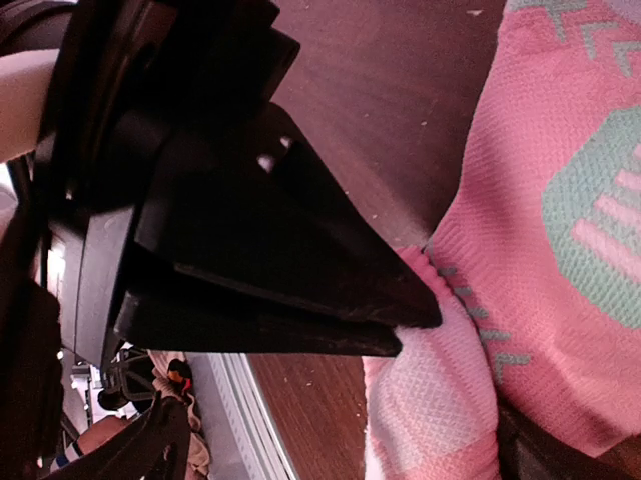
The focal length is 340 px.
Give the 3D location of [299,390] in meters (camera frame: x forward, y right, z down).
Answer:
(0.200, -0.016, 0.097)

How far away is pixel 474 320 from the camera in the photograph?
8.8 centimetres

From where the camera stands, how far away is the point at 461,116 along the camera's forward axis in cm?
10.1

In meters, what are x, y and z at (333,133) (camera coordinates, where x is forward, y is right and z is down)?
(0.165, 0.004, -0.052)

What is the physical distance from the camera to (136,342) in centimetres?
6.2

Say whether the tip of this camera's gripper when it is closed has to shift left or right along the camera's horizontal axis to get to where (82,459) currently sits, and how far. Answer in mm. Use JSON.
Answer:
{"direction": "left", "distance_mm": 56}

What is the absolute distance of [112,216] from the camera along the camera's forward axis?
0.048 metres

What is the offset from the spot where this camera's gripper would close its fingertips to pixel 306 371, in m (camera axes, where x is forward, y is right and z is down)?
(0.100, -0.013, 0.025)

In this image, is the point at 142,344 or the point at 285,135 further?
the point at 285,135

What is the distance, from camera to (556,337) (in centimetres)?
6.6

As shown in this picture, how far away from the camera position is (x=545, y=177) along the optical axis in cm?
6.7

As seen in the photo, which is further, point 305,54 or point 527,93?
point 305,54

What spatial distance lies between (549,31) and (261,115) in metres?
0.078

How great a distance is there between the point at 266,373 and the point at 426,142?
0.687 ft

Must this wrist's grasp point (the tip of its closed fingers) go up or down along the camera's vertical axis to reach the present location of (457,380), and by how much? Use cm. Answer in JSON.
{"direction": "up", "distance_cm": 1.9}

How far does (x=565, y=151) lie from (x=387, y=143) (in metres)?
0.078

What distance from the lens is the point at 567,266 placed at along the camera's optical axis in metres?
0.061

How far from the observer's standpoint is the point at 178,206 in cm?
4.7

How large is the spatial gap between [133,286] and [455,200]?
3.44 inches

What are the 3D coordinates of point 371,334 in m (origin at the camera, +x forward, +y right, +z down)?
(0.082, 0.011, 0.024)

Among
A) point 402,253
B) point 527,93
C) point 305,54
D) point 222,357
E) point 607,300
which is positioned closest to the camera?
point 607,300

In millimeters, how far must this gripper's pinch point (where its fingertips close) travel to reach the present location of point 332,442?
99

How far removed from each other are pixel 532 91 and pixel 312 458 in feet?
0.740

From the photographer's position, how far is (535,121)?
69mm

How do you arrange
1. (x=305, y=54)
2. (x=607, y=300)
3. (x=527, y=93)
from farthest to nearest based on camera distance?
(x=305, y=54), (x=527, y=93), (x=607, y=300)

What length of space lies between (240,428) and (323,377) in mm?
194
